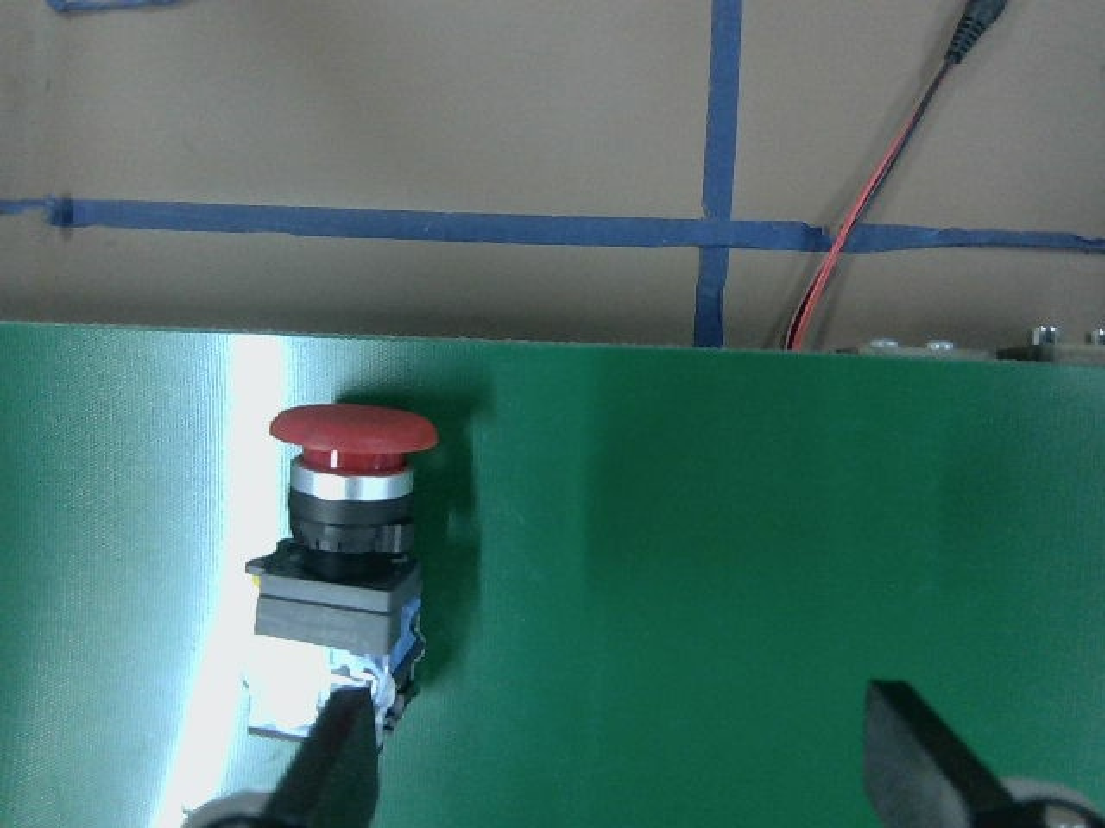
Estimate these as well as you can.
For this image, determine the depth of the red-capped button.
A. 33.3cm
B. 19.3cm
=> B. 19.3cm
Need to know how long the red-capped button is before moving on.
A. 6.8cm
B. 12.1cm
C. 3.9cm
D. 21.4cm
=> C. 3.9cm
